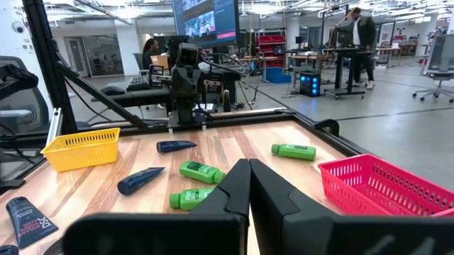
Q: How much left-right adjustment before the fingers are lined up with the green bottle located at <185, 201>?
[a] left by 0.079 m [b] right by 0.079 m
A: a
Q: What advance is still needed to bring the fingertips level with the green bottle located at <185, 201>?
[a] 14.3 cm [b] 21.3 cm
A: b
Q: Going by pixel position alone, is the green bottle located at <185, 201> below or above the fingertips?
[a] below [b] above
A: a
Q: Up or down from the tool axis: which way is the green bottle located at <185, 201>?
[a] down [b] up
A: a
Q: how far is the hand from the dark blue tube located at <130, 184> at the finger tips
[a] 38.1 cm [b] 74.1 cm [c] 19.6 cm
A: a
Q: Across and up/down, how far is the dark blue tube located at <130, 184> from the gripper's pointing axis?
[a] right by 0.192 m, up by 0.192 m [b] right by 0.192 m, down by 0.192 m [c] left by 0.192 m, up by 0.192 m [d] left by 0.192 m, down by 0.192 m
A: d
